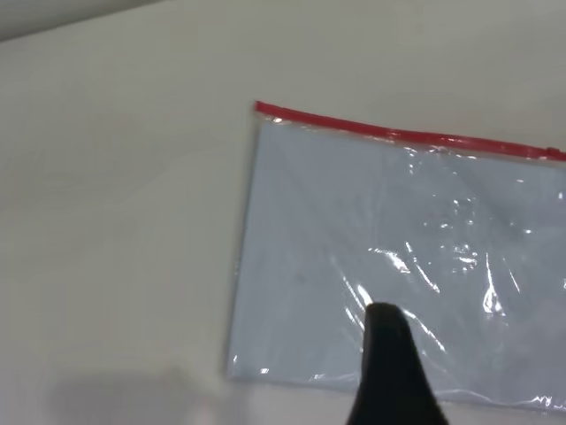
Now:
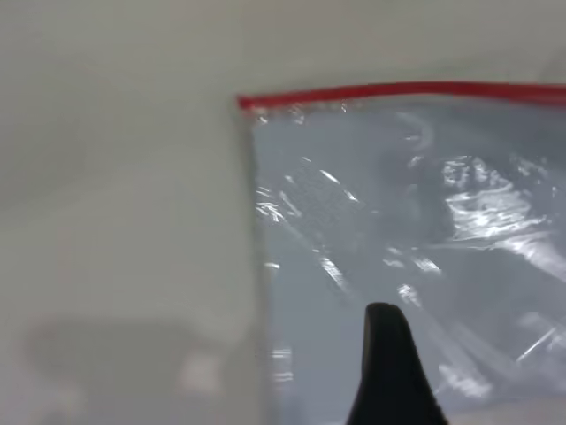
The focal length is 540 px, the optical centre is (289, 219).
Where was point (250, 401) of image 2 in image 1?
[271, 342]
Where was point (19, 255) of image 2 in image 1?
[90, 220]
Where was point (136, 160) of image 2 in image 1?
[182, 150]
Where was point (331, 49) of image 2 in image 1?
[341, 63]
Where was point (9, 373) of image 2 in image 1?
[80, 310]
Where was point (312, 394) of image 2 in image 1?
[322, 339]
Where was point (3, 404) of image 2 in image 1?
[75, 333]
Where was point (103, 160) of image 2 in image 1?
[156, 149]
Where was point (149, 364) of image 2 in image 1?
[189, 309]
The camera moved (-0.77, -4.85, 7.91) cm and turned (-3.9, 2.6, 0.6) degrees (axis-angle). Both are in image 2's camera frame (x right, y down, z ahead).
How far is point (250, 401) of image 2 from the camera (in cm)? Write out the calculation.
Same point in image 1: (271, 342)
Lens distortion: small
With the camera's turn undone = (271, 342) rotated by (3.9, -2.6, -0.6) degrees = (248, 304)
Shift in y = 304 - 401 = -97 px
Pixels from centre = 304 - 219 = 85 px
Depth = (focal length * move down - pixels from centre * move ahead) / shift = (540 * (-4.85) - 85 * 7.91) / (-97) = (-2619 - 672.35) / (-97) = -3291.35 / (-97) = 33.9 cm
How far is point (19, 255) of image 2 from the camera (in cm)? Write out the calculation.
Same point in image 1: (90, 220)
Lens distortion: small
With the camera's turn undone = (90, 220) rotated by (3.9, -2.6, -0.6) degrees = (61, 185)
Shift in y = 185 - 255 = -70 px
Pixels from centre = 185 - 219 = -34 px
Depth = (focal length * move down - pixels from centre * move ahead) / shift = (540 * (-4.85) - (-34) * 7.91) / (-70) = (-2619 - (-268.94)) / (-70) = -2350.06 / (-70) = 33.6 cm
